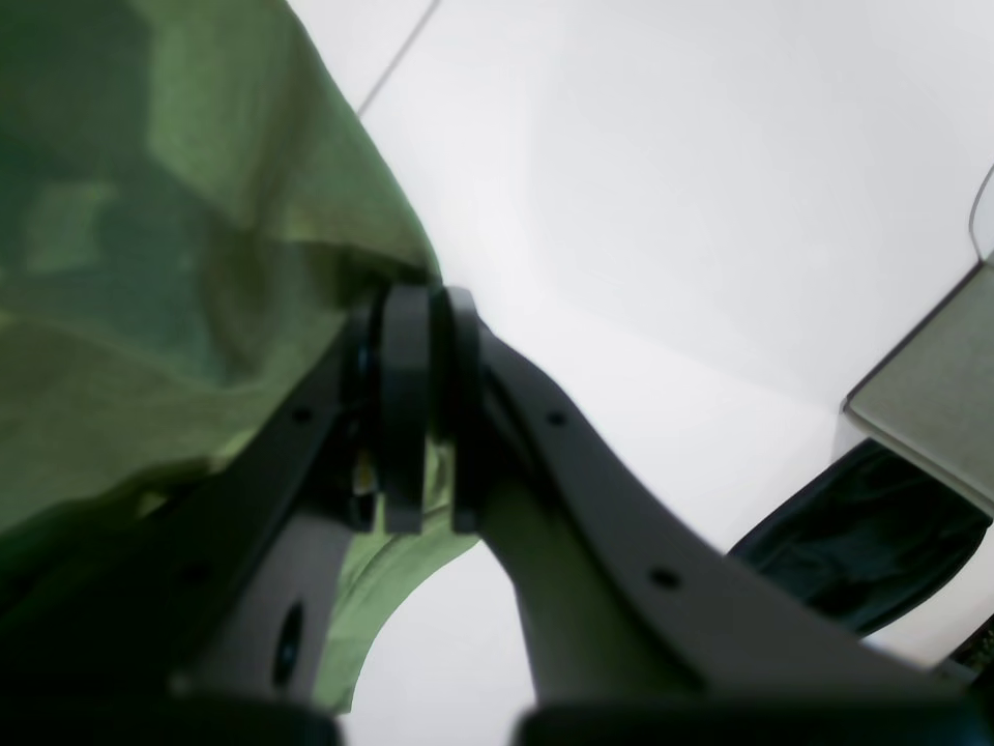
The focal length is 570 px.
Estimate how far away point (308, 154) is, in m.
0.130
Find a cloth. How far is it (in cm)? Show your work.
Pixel: (873, 537)
Edge pixels: (798, 494), (939, 587)
Span in the image = sqrt((939 - 798)^2 + (587 - 494)^2) = 169 px
True span: about 10.9 cm
Depth = focal length * true span / span in the image = 570 * 10.9 / 169 = 36.8 cm
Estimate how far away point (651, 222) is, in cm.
20.3
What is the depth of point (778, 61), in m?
0.188
